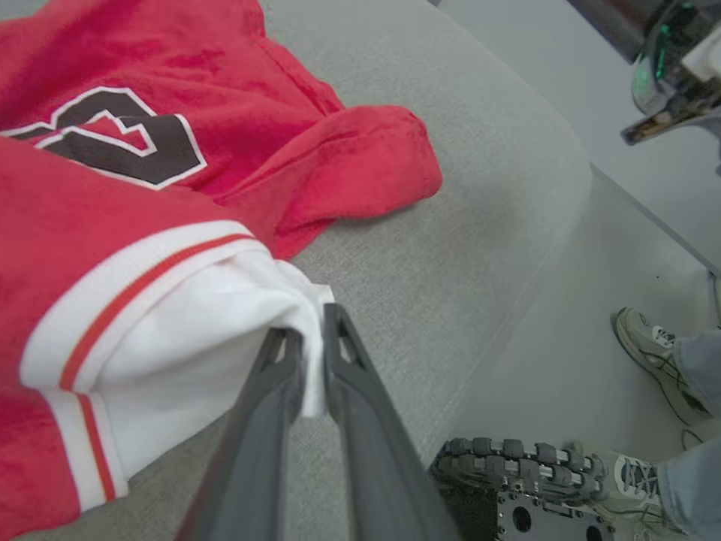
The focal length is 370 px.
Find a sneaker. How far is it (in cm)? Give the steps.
Pixel: (647, 340)
Edge pixels: (622, 308), (710, 418)
Span in the image = sqrt((710 - 622)^2 + (418 - 308)^2) = 141 px
Physical span: about 28.8 cm
Distance from the camera = focal length * physical span / span in the image = 370 * 28.8 / 141 = 75.6 cm
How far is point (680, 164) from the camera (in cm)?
82.6
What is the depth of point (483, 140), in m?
0.343
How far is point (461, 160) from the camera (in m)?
0.317
